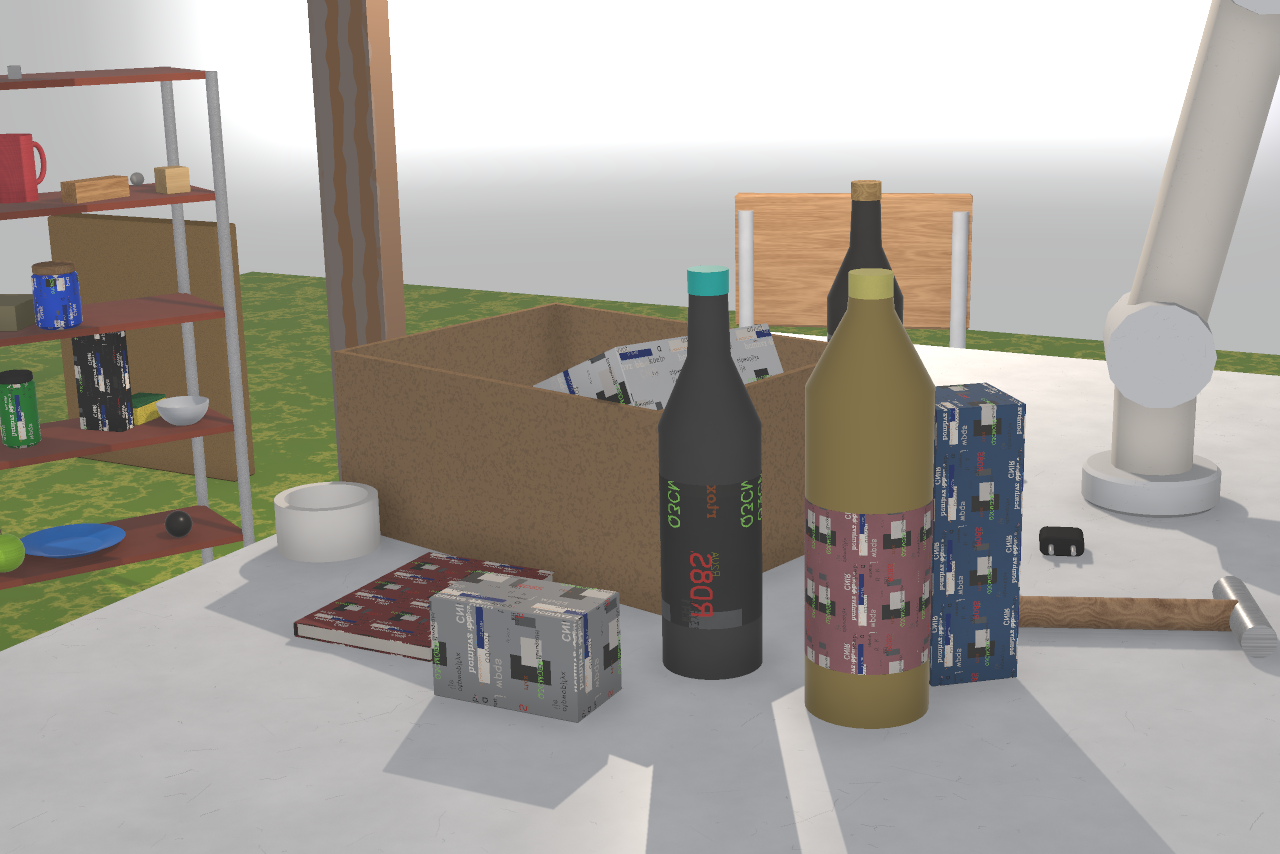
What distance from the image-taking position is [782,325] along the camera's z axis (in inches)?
127.60

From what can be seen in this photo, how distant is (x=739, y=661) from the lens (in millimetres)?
1320

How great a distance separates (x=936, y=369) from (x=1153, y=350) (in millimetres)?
659

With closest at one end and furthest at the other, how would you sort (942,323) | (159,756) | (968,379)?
(159,756), (968,379), (942,323)

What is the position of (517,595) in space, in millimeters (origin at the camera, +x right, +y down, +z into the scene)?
(-88, 121, 1282)

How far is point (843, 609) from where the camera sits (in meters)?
1.21

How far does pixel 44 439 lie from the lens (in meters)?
3.23

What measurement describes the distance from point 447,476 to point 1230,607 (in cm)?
67.1

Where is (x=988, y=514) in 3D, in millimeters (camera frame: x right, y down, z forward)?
(249, 62, 1272)

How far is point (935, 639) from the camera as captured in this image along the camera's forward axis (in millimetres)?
1287

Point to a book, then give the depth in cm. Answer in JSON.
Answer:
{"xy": [398, 606], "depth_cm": 144.8}

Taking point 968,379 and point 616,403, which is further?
point 968,379

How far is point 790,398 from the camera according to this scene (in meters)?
1.54

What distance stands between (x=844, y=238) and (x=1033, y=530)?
1593 millimetres

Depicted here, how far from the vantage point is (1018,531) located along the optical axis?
1.28 meters

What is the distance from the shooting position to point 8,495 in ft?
14.62

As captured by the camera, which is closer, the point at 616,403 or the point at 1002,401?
the point at 1002,401

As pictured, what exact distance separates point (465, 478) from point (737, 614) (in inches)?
14.24
